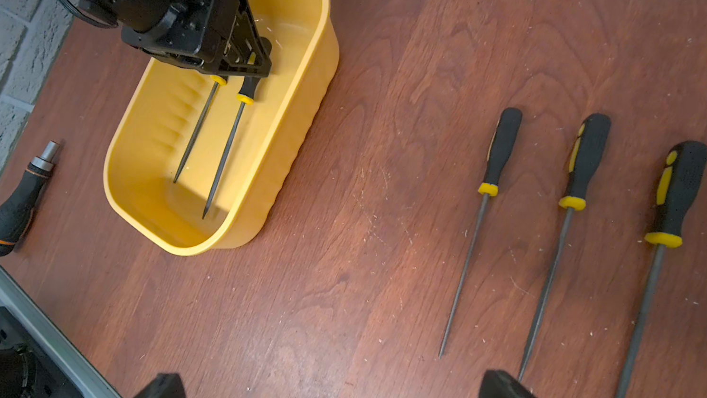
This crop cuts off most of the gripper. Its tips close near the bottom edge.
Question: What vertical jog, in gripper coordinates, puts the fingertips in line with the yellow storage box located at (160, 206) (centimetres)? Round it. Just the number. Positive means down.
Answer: 6

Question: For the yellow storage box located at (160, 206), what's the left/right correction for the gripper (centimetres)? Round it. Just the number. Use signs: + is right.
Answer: -18

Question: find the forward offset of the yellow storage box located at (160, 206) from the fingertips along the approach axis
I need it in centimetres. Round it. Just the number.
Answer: 24

